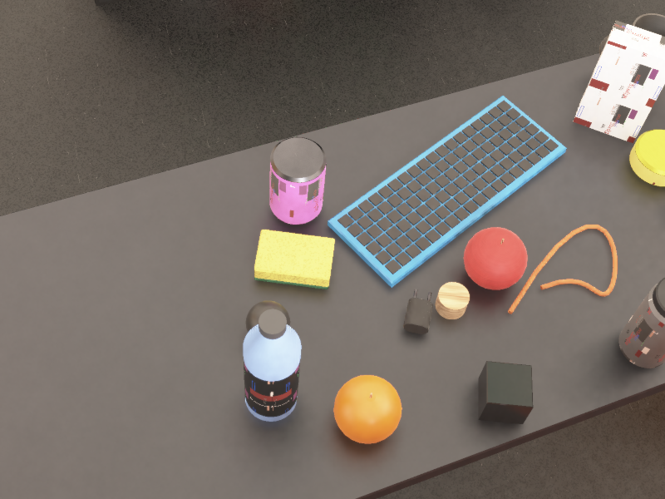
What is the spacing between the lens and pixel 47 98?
2416 mm

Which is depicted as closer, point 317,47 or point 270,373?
point 270,373

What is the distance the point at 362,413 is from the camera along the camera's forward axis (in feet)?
3.697

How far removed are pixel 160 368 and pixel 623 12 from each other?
6.489ft

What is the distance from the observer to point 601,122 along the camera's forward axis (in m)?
1.444

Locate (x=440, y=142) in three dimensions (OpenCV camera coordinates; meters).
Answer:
(0.158, -0.156, 1.414)

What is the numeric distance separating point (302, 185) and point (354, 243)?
11.9 cm

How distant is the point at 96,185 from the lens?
229.1 cm

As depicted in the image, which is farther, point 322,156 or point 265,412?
point 322,156

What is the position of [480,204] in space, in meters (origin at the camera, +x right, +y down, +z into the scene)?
(0.209, -0.064, 1.357)

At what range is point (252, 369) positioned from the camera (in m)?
1.076

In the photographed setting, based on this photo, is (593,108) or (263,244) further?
(593,108)

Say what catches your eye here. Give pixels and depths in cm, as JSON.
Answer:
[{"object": "bottle", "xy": [271, 367], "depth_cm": 106.1}, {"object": "block", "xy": [504, 392], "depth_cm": 116.8}, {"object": "can", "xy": [297, 180], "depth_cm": 124.8}, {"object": "cylinder", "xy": [452, 300], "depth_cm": 126.2}]

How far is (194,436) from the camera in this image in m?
1.174

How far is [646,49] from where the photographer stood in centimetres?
131.1

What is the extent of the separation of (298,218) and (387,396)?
0.996 feet

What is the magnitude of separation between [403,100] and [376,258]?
49.28 inches

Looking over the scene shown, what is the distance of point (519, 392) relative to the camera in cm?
116.9
